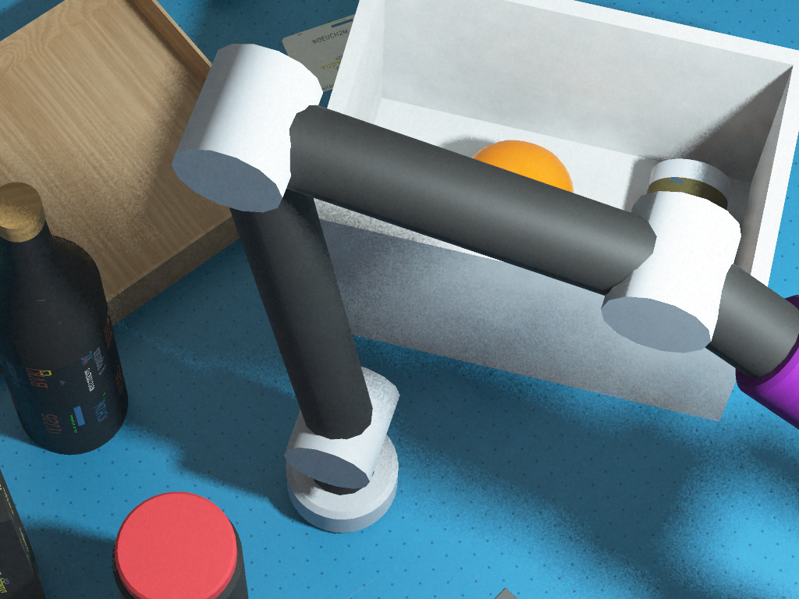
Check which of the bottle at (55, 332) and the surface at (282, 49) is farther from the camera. the surface at (282, 49)
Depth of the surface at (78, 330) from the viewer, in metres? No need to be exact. 1.4m
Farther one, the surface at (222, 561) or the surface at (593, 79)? the surface at (593, 79)
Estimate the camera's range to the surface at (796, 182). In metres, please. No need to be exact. 1.6m
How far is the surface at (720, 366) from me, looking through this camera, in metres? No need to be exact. 1.5m
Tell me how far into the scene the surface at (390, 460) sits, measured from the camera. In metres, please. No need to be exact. 1.5m
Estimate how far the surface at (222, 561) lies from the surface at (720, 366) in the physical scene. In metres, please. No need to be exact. 0.4m
